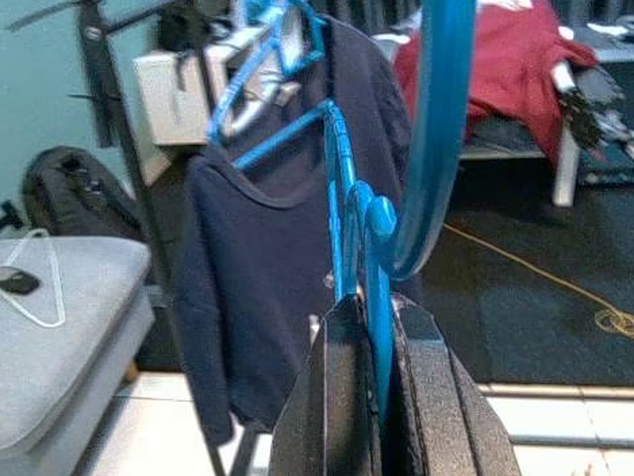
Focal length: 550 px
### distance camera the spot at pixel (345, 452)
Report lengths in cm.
6.7 centimetres

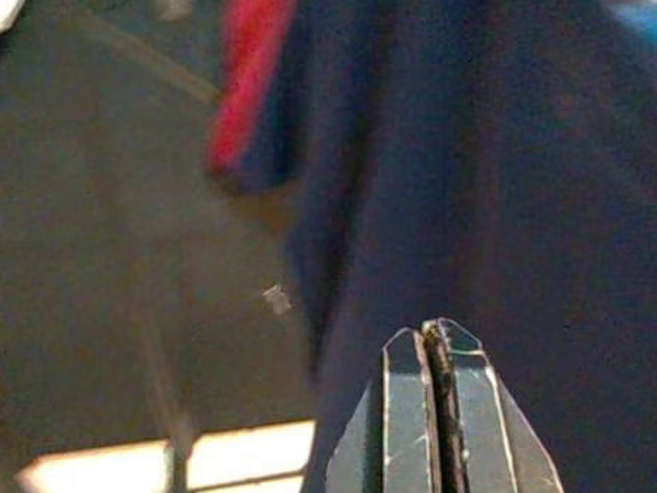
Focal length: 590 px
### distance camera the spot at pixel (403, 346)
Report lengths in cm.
9.5 centimetres

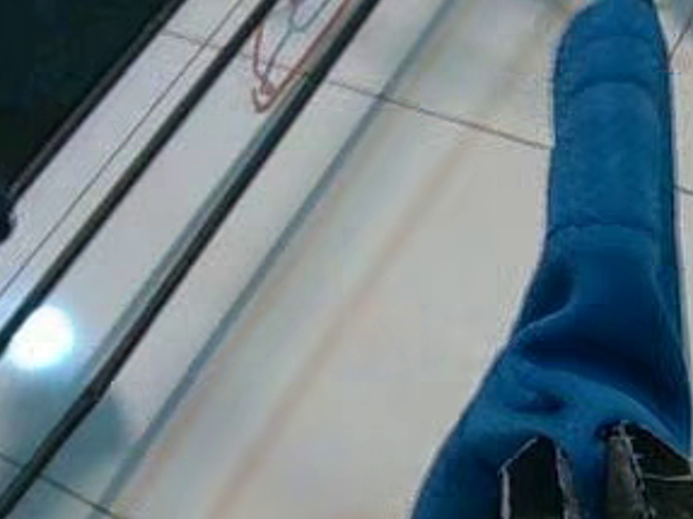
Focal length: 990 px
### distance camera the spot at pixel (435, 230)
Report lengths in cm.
100.0 centimetres

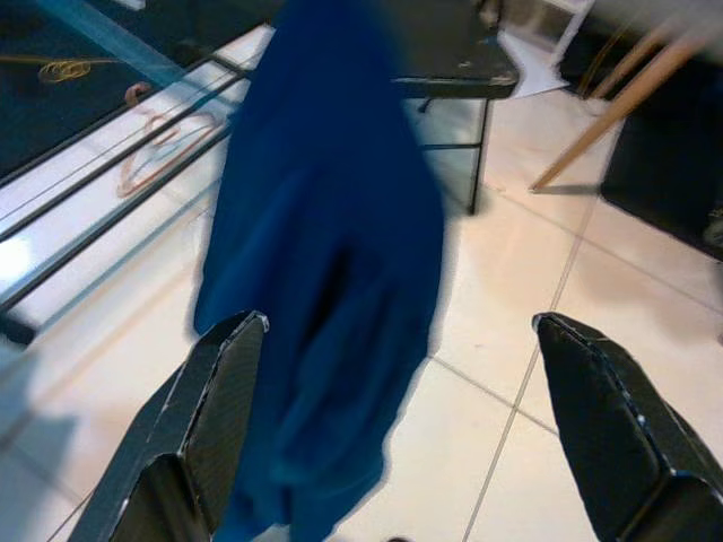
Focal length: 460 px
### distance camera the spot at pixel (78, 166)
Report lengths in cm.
100.7 centimetres

